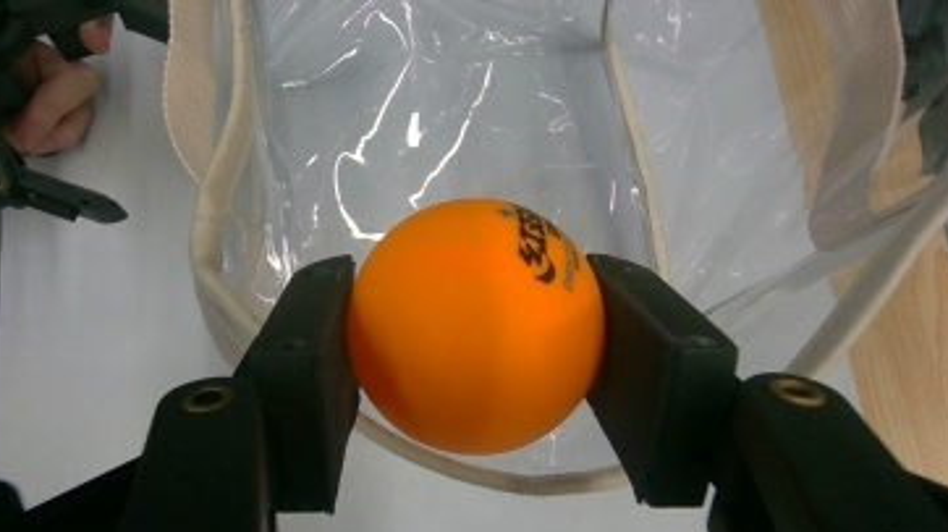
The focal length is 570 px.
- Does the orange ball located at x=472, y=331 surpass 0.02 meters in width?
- Yep
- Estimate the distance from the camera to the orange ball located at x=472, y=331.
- It's about 0.083 meters away.
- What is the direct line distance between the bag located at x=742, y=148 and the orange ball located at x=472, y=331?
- Somewhere around 0.355 meters.
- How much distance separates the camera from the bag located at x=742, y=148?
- I'd say 0.360 meters.
